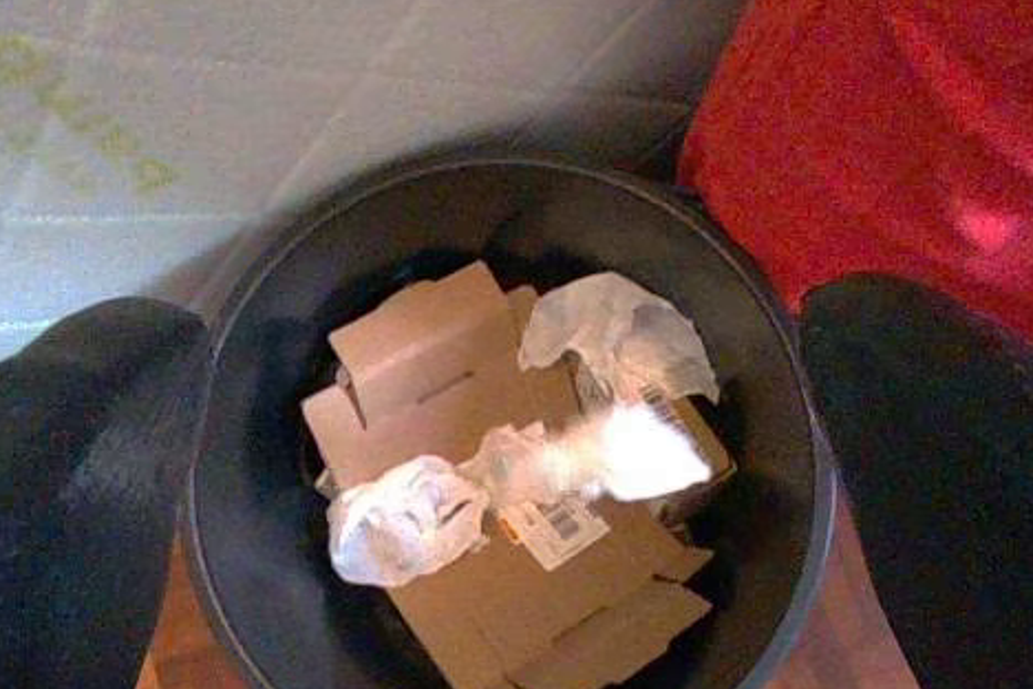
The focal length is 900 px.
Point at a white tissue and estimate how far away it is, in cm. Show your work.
Position in the image: (632, 341)
Edge pixels: (535, 308), (713, 373)
Size in the image = √((713 − 535)² + (373 − 308)²) = 189 px
Actual size ≈ 10.2 cm
Depth = focal length × actual size / size in the image = 900 × 10.2 / 189 = 48.6 cm
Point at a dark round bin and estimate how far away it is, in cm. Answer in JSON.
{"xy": [327, 656], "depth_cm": 43.9}
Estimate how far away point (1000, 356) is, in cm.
7.5
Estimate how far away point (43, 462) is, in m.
0.065
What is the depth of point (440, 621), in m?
0.467
